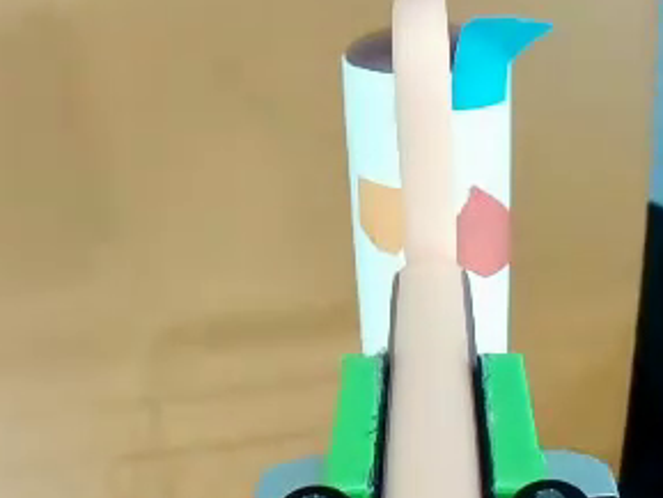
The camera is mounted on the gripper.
estimated depth of pixel 1,331: 39.0 centimeters
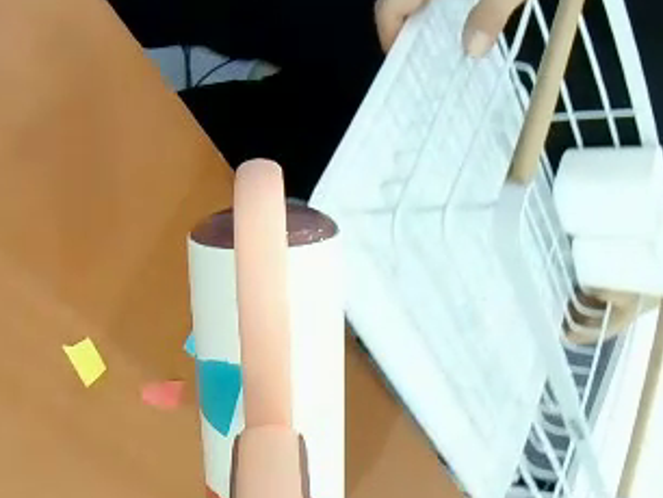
estimated depth of pixel 113,98: 49.9 centimeters
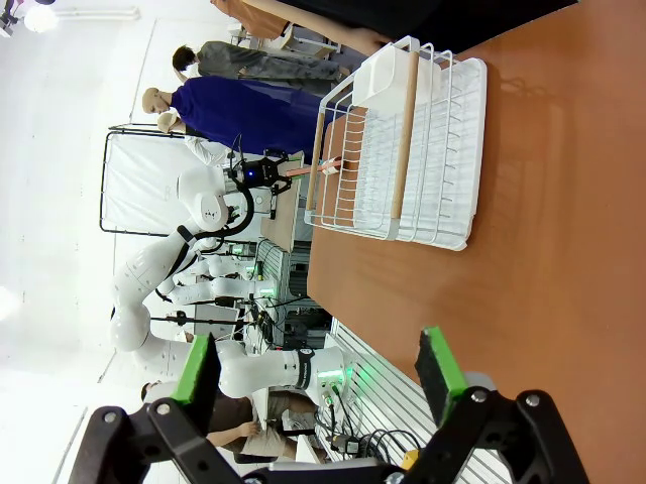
estimated depth of pixel 487,88: 51.2 centimeters
